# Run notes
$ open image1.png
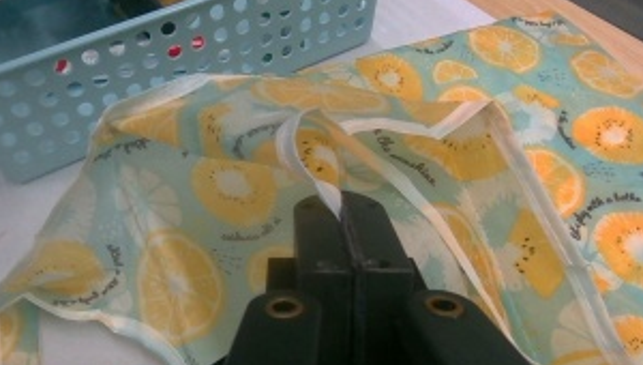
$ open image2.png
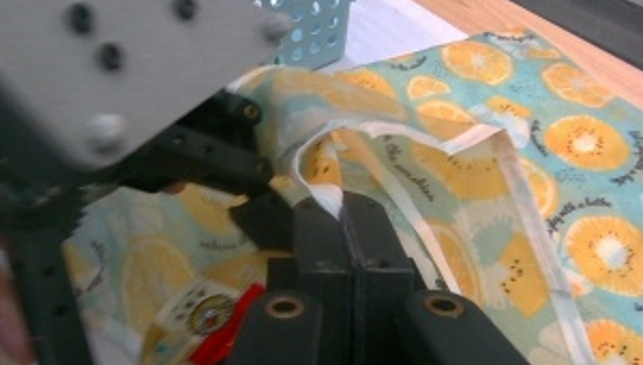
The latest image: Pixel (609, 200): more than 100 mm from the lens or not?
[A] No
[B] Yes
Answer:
[B] Yes
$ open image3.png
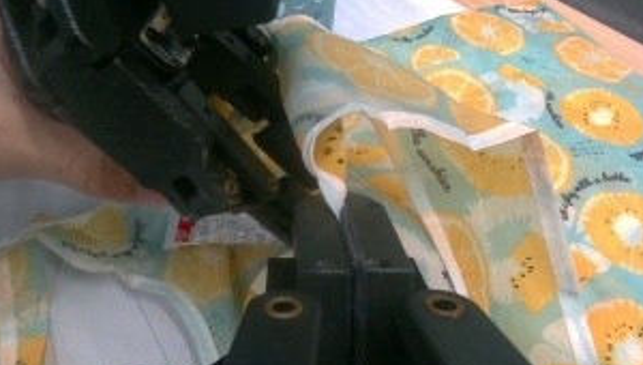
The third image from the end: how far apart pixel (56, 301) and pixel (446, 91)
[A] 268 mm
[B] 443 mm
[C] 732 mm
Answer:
[A] 268 mm
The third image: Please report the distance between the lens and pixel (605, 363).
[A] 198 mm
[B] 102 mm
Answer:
[A] 198 mm
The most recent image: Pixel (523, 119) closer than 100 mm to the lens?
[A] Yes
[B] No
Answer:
[B] No
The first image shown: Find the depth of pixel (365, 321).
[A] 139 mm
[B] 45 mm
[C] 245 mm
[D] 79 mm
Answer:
[D] 79 mm
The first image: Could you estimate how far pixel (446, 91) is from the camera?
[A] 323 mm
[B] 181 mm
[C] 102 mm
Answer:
[A] 323 mm
